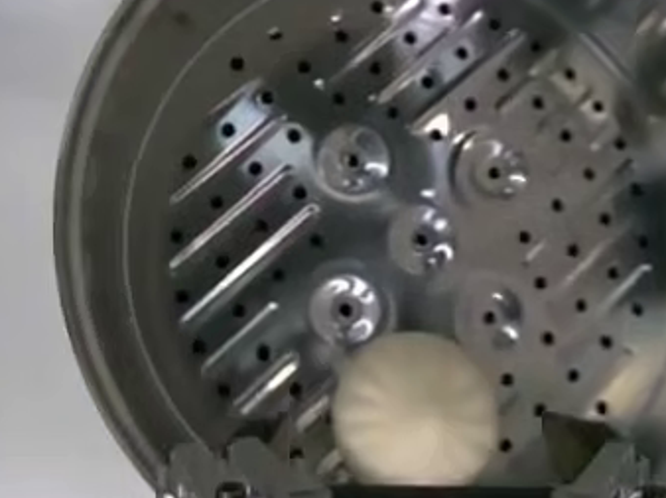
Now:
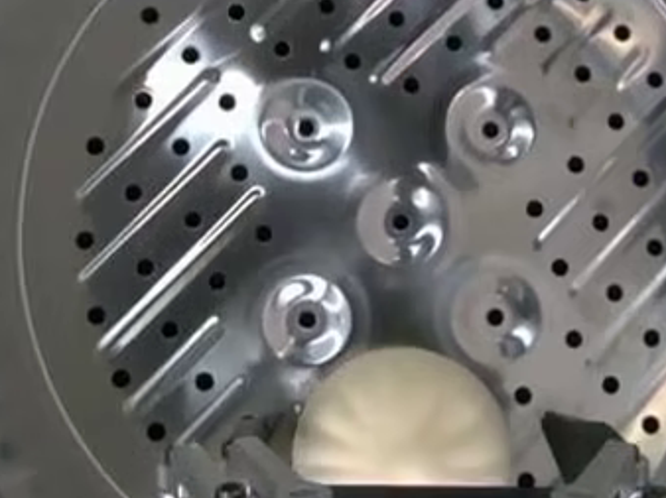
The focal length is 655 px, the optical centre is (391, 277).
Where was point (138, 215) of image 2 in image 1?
[219, 219]
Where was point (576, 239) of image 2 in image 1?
[554, 262]
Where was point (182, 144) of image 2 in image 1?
[256, 166]
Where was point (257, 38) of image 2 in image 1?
[319, 88]
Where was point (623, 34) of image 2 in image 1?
[598, 108]
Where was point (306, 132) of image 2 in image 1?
[353, 165]
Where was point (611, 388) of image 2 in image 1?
[573, 378]
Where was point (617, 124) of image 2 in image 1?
[590, 177]
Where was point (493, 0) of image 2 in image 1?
[502, 74]
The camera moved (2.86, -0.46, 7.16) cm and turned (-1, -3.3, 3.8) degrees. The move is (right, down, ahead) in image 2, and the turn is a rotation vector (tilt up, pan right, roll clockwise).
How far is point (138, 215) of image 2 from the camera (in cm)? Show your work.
In image 1: (219, 219)
Lens distortion: small
Without the rotation = (219, 219) rotated by (1, 3.3, -3.8) degrees = (255, 218)
Shift in x = 255 - 138 = 117 px
Pixels from centre = 255 - 391 = -136 px
Depth = (focal length * move right - pixels from centre * move ahead) / shift = (655 * 2.86 - (-136) * 7.16) / 117 = (1873.3 - (-973.76)) / 117 = 2847.06 / 117 = 24.3 cm
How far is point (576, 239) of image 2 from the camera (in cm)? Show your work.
In image 1: (554, 262)
Lens distortion: small
Without the rotation = (554, 262) rotated by (1, 3.3, -3.8) degrees = (593, 238)
Shift in x = 593 - 576 = 17 px
Pixels from centre = 593 - 391 = 202 px
Depth = (focal length * move right - pixels from centre * move ahead) / shift = (655 * 2.86 - 202 * 7.16) / 17 = (1873.3 - 1446.32) / 17 = 426.98 / 17 = 25.1 cm
